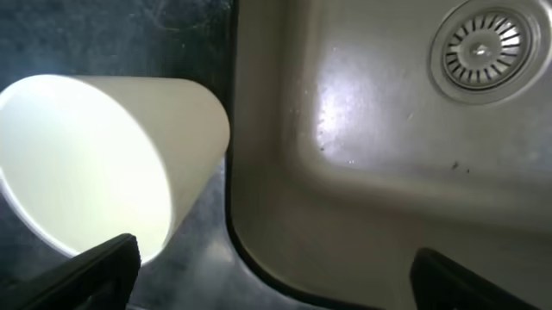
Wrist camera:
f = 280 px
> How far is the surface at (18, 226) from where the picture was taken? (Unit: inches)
9.5
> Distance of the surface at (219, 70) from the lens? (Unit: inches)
6.3
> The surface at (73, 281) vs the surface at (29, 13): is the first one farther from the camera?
No.
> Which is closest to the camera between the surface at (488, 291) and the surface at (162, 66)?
surface at (488, 291)
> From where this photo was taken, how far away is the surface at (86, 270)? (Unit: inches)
2.9
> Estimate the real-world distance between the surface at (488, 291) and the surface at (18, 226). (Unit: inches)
12.7
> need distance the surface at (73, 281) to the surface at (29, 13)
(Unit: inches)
7.0
